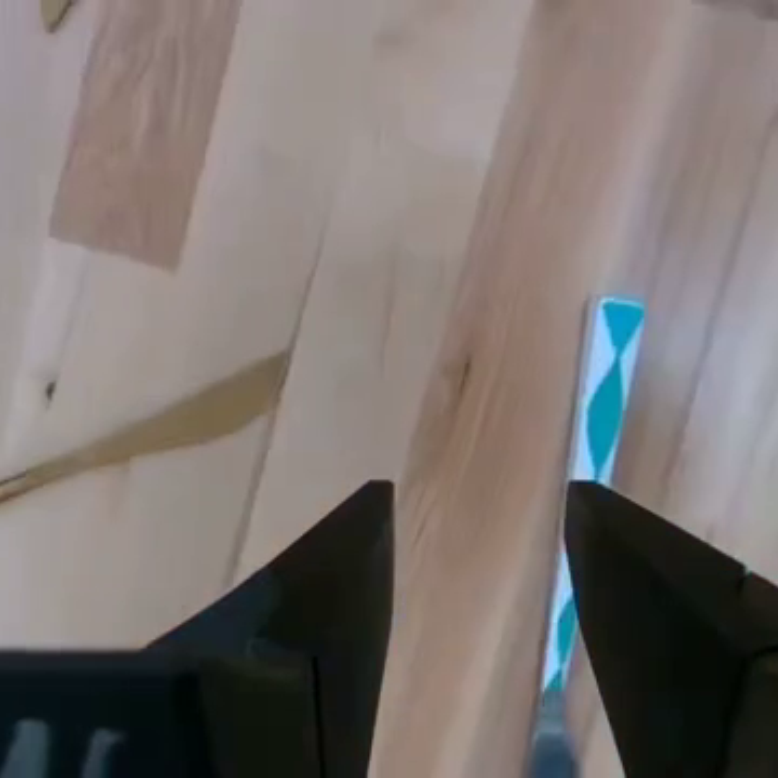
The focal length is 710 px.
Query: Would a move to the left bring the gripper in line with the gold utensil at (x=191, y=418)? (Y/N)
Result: Y
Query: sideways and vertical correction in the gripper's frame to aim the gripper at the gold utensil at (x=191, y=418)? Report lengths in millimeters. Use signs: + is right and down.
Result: [-87, 35]
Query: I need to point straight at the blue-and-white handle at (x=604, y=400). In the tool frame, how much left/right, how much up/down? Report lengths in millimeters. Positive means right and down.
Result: [47, 24]
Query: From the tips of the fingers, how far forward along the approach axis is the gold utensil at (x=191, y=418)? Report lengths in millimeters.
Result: 121
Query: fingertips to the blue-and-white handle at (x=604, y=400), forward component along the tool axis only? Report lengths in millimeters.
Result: 109
